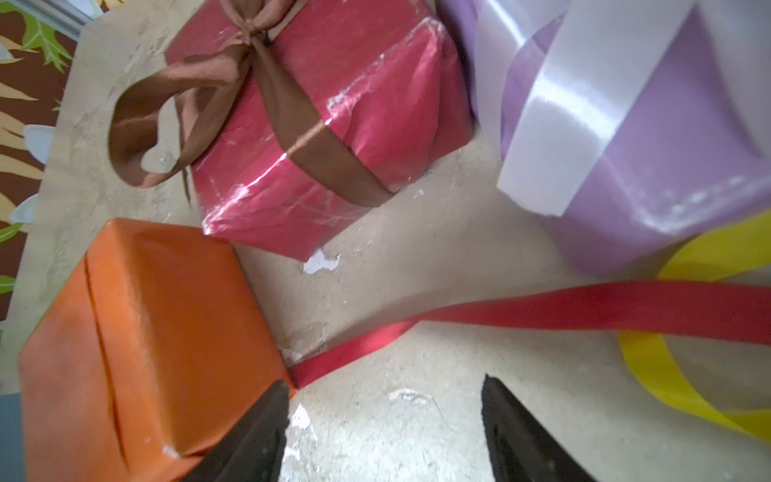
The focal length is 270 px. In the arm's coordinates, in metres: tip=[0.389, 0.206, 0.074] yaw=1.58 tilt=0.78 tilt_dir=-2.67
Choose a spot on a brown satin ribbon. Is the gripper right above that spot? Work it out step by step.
Brown satin ribbon: at (202, 81)
Spot straight below the gripper: (430, 361)
Offset right in the image ≈ -0.084 m
Offset up in the image ≈ 0.126 m
Image right, in the arm's axes = (cos(yaw), sin(yaw)) = (cos(1.58), sin(1.58)) = (-0.009, 1.000)
Image up, in the arm's axes = (-sin(yaw), cos(yaw)) = (-1.000, -0.009)
Move = offset right · image right + offset up · image up = -0.084 · (-0.009, 1.000) + 0.126 · (-1.000, -0.009) = (-0.125, -0.085) m
Target = tip + move = (0.389, 0.206) + (-0.125, -0.085) = (0.264, 0.121) m
Length of the move = √((-0.125)² + (-0.085)²) = 0.151 m
Lined up (within 0.02 m)? 0.151 ≥ 0.02, so no
